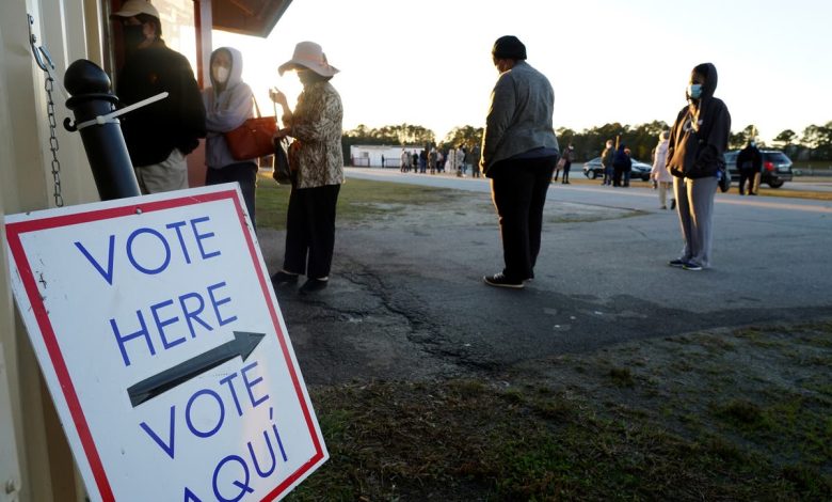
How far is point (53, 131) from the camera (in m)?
1.24
